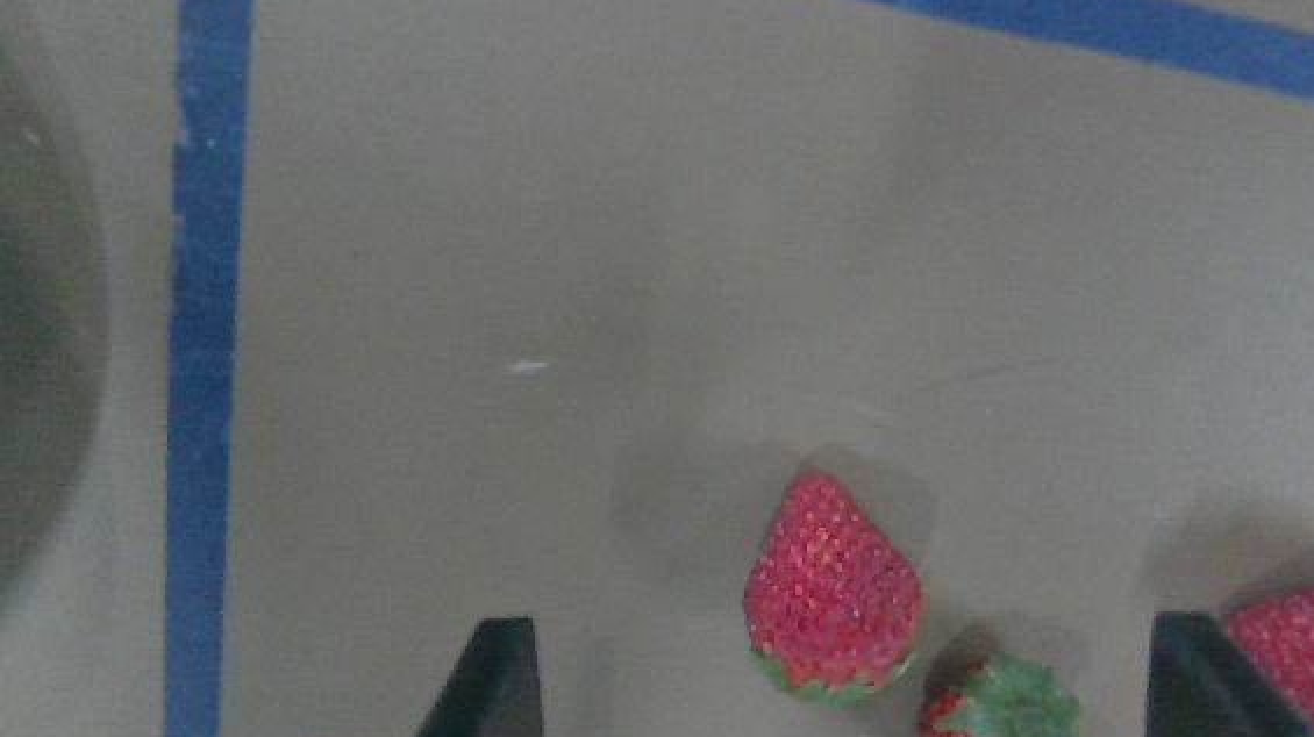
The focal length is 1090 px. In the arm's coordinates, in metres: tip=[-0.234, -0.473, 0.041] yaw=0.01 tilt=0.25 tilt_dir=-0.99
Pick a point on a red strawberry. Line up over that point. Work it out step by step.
Red strawberry: at (829, 594)
Going straight down, the gripper lands at: (815, 564)
Error right in the image ~ 0.002 m
Error up in the image ~ -0.004 m
Image right, in the arm's axes = (cos(yaw), sin(yaw)) = (cos(0.01), sin(0.01)) = (1.000, 0.010)
Image up, in the arm's axes = (-sin(yaw), cos(yaw)) = (-0.010, 1.000)
Move = error right * image right + error up * image up = 0.002 * (1.000, 0.010) + (-0.004) * (-0.010, 1.000) = (0.002, -0.004) m
Target = tip + move = (-0.234, -0.473) + (0.002, -0.004) = (-0.232, -0.477) m
Distance to move = sqrt(0.002**2 + (-0.004)**2) = 0.004 m
Lined up before moving (within 0.02 m)? 0.004 < 0.02, so yes
